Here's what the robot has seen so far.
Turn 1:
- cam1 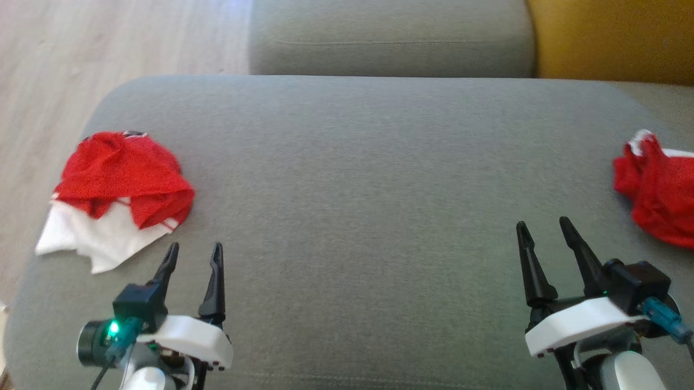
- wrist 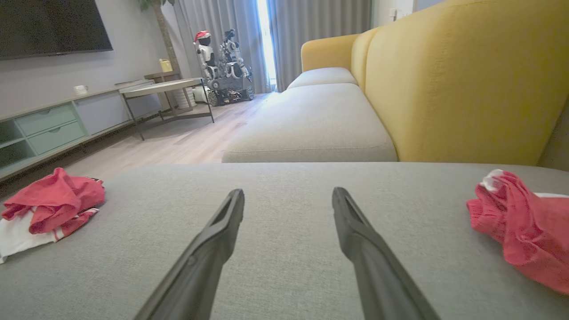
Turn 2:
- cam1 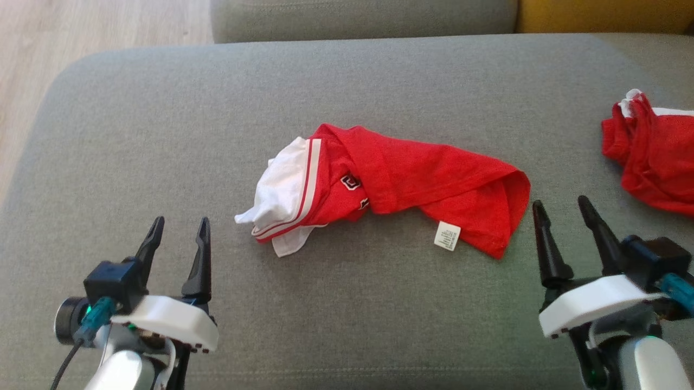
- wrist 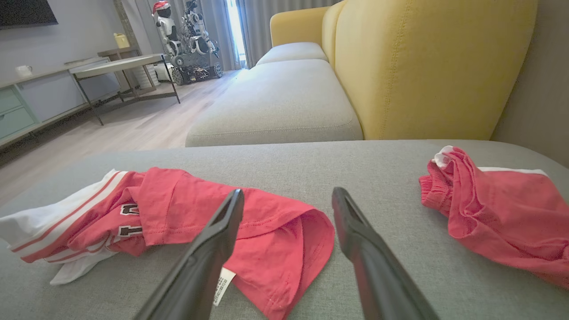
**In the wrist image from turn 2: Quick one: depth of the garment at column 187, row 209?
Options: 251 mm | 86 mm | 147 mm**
251 mm

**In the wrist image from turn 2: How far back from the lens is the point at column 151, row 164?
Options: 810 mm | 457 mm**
457 mm

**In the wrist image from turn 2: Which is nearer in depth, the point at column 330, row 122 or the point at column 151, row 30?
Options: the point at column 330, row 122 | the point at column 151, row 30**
the point at column 330, row 122

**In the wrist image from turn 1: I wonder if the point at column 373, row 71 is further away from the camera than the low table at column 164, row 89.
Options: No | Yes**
No

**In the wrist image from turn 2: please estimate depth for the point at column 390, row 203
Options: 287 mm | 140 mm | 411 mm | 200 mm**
287 mm

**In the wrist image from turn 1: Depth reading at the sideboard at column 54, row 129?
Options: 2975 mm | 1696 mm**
1696 mm

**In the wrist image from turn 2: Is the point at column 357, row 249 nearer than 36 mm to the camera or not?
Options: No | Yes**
No

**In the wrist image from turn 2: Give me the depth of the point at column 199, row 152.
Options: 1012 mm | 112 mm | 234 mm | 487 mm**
487 mm

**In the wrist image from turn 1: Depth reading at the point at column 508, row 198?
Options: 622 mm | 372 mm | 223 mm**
223 mm

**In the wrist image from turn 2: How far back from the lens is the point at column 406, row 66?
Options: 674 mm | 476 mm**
476 mm

